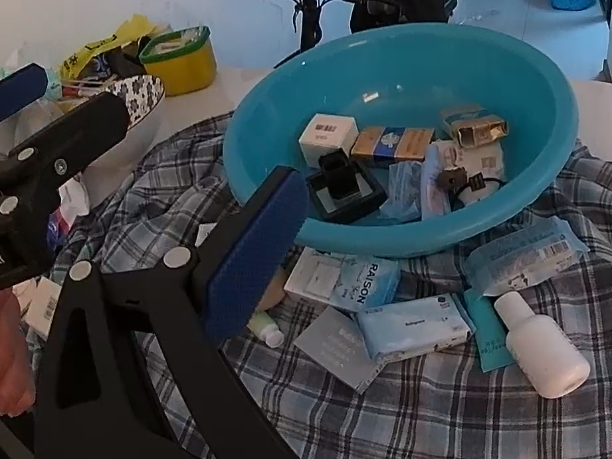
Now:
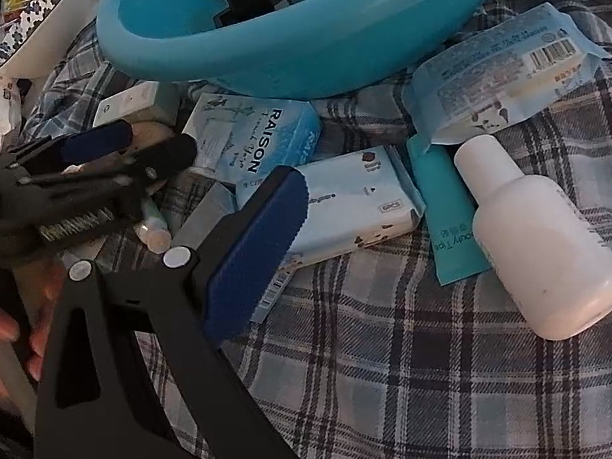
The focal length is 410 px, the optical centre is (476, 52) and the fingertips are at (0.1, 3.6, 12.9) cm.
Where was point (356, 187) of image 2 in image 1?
[436, 317]
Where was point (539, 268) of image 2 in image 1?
[542, 360]
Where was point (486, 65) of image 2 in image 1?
[518, 254]
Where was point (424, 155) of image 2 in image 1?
[477, 301]
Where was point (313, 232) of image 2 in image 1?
[405, 342]
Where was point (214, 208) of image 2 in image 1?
[332, 324]
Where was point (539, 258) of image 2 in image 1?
[542, 355]
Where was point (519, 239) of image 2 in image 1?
[531, 348]
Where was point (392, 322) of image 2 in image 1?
[452, 392]
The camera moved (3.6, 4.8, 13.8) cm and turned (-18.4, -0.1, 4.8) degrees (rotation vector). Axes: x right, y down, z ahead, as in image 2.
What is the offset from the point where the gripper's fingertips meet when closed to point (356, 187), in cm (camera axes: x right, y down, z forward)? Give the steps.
In image 1: (436, 317)
Lens distortion: large, but it has little effect on this depth
Corrected for the turn = (436, 317) rotated by (18.4, 0.1, -4.8) degrees = (456, 160)
Parallax in x = 456 - 356 = 100 px
Pixels from centre = 456 - 476 = -20 px
Depth = (focal length × move right - pixels from centre × move ahead) / parallax = (410 × 3.6 - (-20) × 13.8) / 100 = (1476 - (-276)) / 100 = 1752 / 100 = 17.5 cm
Right of the camera ≈ -5.6 cm
Down from the camera ≈ 6.2 cm
From the fingertips = (right, down, depth) - fingertips = (-5.6, 6.2, 17.5) - (0.1, 3.6, 12.9) = (-5.7, 2.6, 4.6) cm
Between the fingers? no
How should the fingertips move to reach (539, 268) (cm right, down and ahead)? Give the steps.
In image 1: (542, 360)
Lens distortion: too large to triangulate
Depth by eye ≈ 12.2 cm
Right of the camera ≈ 2.1 cm
Down from the camera ≈ 7.2 cm
From the fingertips = (right, down, depth) - fingertips = (2.1, 7.2, 12.2) - (0.1, 3.6, 12.9) = (2.0, 3.6, -0.7) cm
Between the fingers? no
